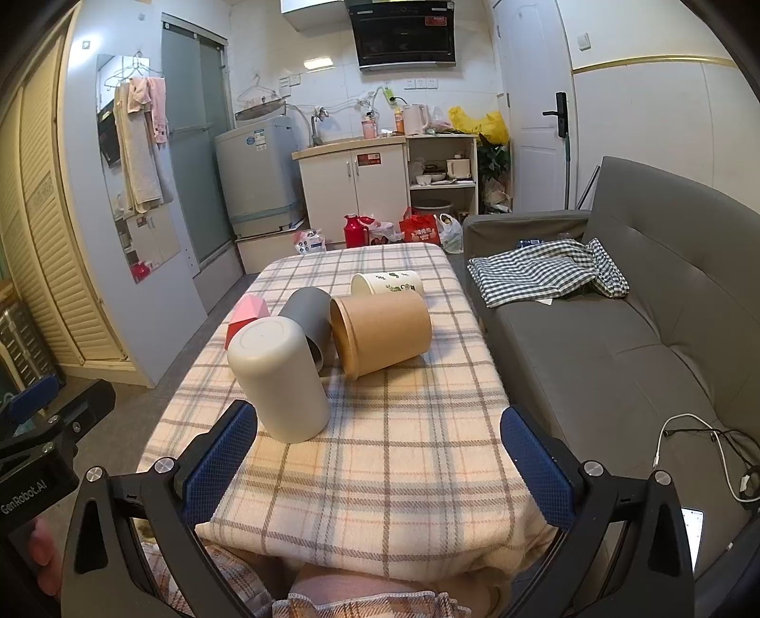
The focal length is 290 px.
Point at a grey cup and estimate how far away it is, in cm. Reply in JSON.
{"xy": [307, 305], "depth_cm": 32.6}
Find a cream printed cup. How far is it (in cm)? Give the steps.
Location: (399, 280)
Opposite edges: (351, 282), (422, 283)
Span in the image = √((422 − 351)² + (283 − 282)²) = 71 px
Physical span ≈ 9.5 cm
Distance from the camera = focal length × physical span ÷ span in the image = 290 × 9.5 ÷ 71 = 38.8 cm
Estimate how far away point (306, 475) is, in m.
0.217
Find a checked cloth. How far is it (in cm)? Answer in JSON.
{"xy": [407, 486], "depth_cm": 20.3}
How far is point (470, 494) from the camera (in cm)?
18.8
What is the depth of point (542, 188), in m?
1.450
